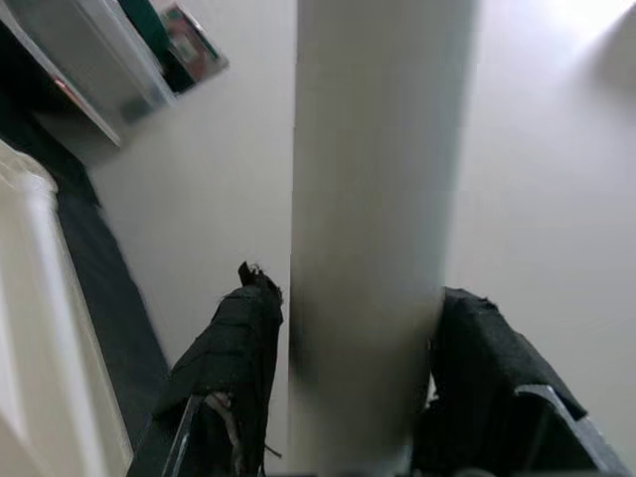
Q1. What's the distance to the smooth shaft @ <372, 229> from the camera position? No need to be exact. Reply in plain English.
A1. 7 cm, roughly.

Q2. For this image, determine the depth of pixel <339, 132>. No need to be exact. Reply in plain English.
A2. Around 7 cm.

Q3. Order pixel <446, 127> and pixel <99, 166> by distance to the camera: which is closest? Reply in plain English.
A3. Pixel <446, 127> is closer.

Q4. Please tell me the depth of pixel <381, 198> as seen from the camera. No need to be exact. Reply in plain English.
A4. Estimated at 7 cm.

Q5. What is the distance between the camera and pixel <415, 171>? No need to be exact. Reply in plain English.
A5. 7 cm.

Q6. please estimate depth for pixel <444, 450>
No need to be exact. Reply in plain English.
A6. 8 cm.

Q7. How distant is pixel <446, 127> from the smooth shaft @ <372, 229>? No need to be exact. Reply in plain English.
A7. Straight line: 2 cm.

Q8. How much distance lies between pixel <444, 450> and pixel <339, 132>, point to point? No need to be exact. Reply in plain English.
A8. That's roughly 6 cm.

